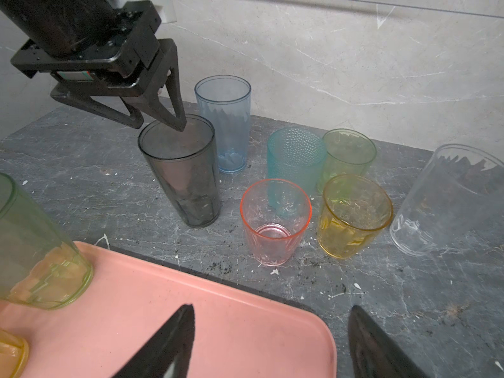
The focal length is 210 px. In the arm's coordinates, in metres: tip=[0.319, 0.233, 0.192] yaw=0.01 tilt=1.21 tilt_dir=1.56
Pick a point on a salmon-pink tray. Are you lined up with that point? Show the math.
Salmon-pink tray: at (260, 340)
Where the gripper would land, going straight down: (260, 365)
Error right in the picture ≈ -0.001 m
Error up in the picture ≈ 0.021 m
Picture right, in the arm's axes = (cos(yaw), sin(yaw)) = (cos(0.01), sin(0.01)) = (1.000, 0.010)
Picture up, in the arm's axes = (-sin(yaw), cos(yaw)) = (-0.010, 1.000)
Move = error right × picture right + error up × picture up = -0.001 × (1.000, 0.010) + 0.021 × (-0.010, 1.000) = (-0.001, 0.021) m
Goal = tip + move = (0.319, 0.233) + (-0.001, 0.021) = (0.318, 0.254) m
Distance to move = √((-0.001)² + 0.021²) = 0.021 m
Lined up (within 0.02 m)? 0.021 ≥ 0.02, so no
